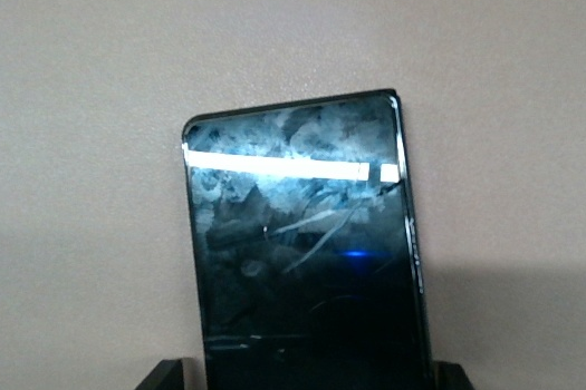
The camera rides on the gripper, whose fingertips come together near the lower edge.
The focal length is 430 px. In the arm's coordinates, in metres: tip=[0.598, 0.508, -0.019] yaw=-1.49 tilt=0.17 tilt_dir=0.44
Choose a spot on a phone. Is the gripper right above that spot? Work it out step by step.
Phone: at (310, 290)
Spot straight below the gripper: (313, 373)
Error right in the image ≈ 0.003 m
Error up in the image ≈ 0.036 m
Image right, in the arm's axes = (cos(yaw), sin(yaw)) = (cos(-1.49), sin(-1.49)) = (0.081, -0.997)
Image up, in the arm's axes = (-sin(yaw), cos(yaw)) = (0.997, 0.081)
Move = error right × image right + error up × image up = 0.003 × (0.081, -0.997) + 0.036 × (0.997, 0.081) = (0.036, 0.000) m
Goal = tip + move = (0.598, 0.508) + (0.036, 0.000) = (0.634, 0.508) m
Length of the move = √(0.036² + 0.000²) = 0.036 m
Lined up (within 0.02 m)? 0.036 ≥ 0.02, so no
